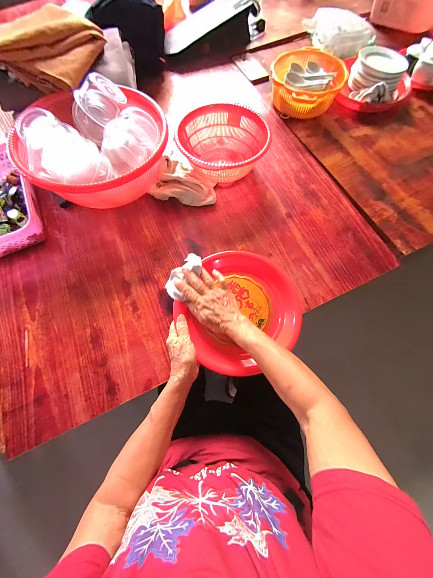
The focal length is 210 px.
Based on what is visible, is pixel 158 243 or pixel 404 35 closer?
pixel 158 243

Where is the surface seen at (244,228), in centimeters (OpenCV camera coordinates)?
(7.1, -15.4, 53.3)

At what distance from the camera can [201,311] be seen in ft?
1.362

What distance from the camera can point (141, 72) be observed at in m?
0.745

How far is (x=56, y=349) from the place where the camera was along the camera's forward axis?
44.9 centimetres

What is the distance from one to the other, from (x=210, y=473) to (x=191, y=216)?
0.528m

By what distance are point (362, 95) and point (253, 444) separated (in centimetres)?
99.7

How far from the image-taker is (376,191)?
553 mm

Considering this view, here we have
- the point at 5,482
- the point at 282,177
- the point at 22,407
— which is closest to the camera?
the point at 22,407

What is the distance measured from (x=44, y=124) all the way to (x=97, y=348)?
51.5 centimetres

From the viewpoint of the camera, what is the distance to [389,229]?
51.7 centimetres

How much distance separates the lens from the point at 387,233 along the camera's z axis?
1.689 ft

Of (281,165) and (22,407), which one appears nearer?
(22,407)

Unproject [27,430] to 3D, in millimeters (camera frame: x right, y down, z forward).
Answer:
(-363, 271, 400)

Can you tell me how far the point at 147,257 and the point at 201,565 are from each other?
0.484 meters

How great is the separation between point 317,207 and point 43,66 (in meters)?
0.753

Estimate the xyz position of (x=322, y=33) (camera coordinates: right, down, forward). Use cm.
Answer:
(38.5, -92.7, 75.8)

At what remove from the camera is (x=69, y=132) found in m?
0.498

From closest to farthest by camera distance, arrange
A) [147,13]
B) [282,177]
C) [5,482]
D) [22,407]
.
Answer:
1. [22,407]
2. [282,177]
3. [147,13]
4. [5,482]

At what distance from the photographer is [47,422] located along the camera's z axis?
1.329 ft

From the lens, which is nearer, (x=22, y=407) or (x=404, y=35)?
(x=22, y=407)

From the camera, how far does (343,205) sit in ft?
1.786

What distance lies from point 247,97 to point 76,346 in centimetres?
90.2
